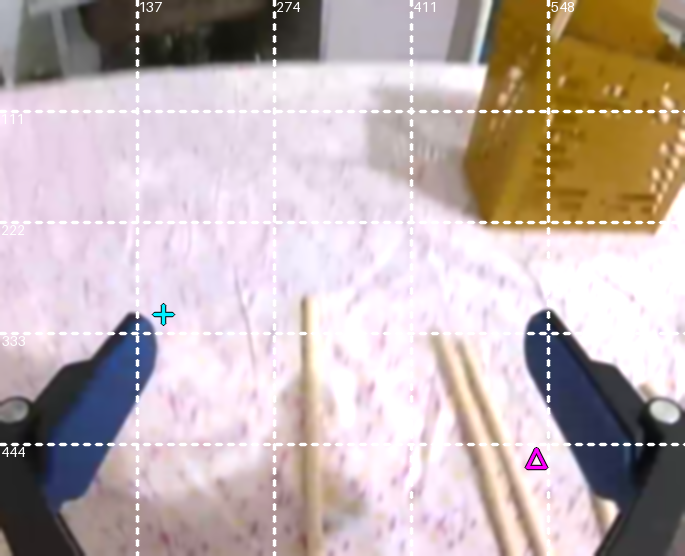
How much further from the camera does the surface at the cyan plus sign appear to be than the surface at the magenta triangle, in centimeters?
about 3 centimetres
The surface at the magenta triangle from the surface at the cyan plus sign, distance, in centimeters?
about 19 centimetres
